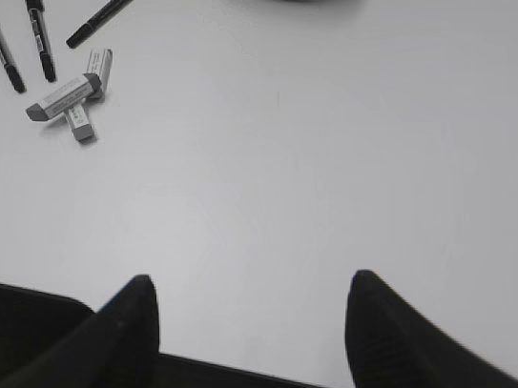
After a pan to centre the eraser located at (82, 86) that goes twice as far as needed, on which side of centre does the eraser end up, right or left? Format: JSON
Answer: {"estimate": "right"}
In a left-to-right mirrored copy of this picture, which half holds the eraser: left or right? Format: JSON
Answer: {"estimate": "right"}
